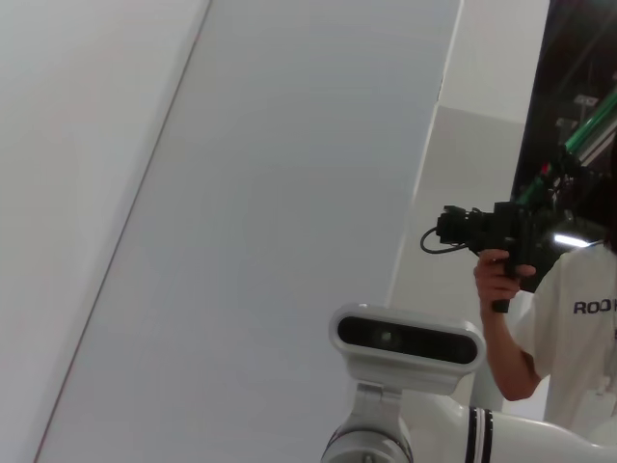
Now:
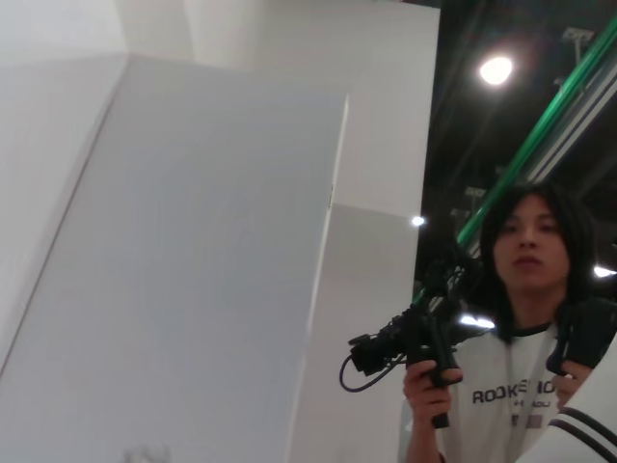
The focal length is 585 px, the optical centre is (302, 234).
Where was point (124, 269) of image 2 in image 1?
[233, 159]
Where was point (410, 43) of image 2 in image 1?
out of view
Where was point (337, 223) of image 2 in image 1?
[436, 127]
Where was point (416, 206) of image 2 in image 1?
[524, 112]
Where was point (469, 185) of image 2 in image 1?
[579, 93]
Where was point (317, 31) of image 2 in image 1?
out of view
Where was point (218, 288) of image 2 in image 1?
[322, 182]
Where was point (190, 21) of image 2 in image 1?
out of view
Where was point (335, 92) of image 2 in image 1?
out of view
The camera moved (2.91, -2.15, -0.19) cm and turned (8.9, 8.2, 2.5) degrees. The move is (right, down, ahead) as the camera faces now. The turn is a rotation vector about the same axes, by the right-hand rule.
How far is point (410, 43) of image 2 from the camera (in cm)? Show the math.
Match in image 1: out of view, so can't triangulate
Estimated depth ≈ 251.6 cm
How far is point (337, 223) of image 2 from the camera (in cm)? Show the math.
Match in image 1: (436, 127)
Lens distortion: small
Corrected for the turn = (436, 127) rotated by (-8.9, -8.2, -2.5) degrees = (346, 217)
Shift in x = 346 - 337 = 9 px, too small to triangulate
Estimated depth ≈ 214.5 cm
